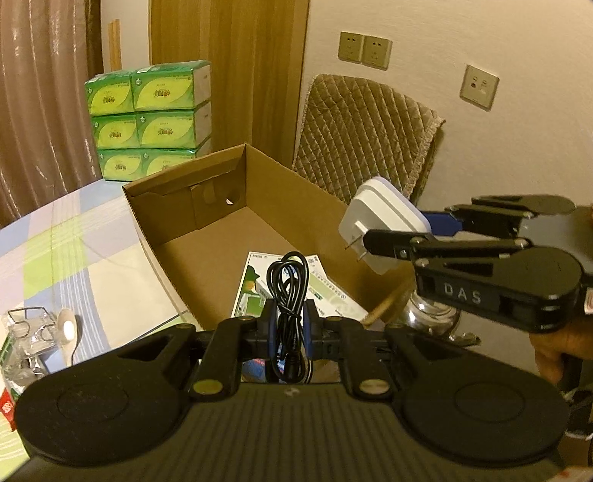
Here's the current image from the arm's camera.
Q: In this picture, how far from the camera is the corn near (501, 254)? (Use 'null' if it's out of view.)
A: null
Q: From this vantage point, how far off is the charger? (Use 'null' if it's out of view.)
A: Roughly 18.6 cm
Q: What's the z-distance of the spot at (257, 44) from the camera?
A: Roughly 63.3 cm
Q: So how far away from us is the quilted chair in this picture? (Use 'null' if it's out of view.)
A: Roughly 69.7 cm
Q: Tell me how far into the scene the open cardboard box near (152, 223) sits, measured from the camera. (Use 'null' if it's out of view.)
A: Roughly 38.3 cm
